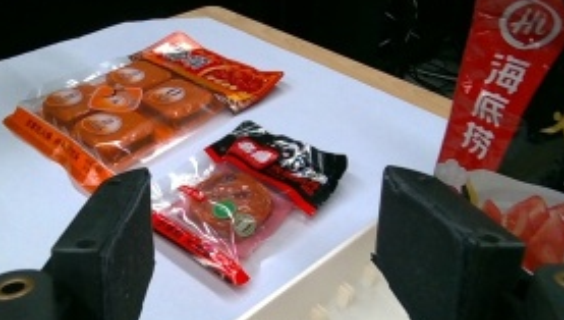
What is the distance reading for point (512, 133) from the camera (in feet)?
0.802

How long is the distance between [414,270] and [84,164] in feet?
1.133

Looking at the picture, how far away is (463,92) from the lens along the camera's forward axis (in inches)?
10.41

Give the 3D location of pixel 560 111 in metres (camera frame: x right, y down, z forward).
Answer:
(0.129, -0.023, 0.224)

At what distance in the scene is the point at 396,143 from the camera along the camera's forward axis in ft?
1.442

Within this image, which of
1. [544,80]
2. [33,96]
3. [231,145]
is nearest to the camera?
[544,80]

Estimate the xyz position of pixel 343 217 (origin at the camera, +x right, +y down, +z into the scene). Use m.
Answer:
(0.047, 0.045, 0.356)

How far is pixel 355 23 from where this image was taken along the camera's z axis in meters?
1.754

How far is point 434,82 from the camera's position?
198.0cm

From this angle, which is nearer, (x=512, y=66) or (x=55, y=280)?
(x=55, y=280)

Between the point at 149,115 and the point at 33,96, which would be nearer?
the point at 149,115

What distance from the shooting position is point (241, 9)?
1.642m

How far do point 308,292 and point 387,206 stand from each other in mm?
167

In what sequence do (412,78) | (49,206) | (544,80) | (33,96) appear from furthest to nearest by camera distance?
1. (412,78)
2. (33,96)
3. (49,206)
4. (544,80)

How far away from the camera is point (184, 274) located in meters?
0.300

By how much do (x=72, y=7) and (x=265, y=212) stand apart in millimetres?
1191

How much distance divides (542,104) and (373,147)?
20.6 cm

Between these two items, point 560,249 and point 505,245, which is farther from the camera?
point 560,249

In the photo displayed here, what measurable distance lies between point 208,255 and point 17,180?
0.652ft

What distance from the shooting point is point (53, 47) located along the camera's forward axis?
22.61 inches

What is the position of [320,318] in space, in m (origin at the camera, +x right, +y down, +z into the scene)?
(0.022, 0.094, 0.265)

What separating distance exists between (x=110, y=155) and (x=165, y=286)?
14.2cm

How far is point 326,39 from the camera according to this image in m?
1.839
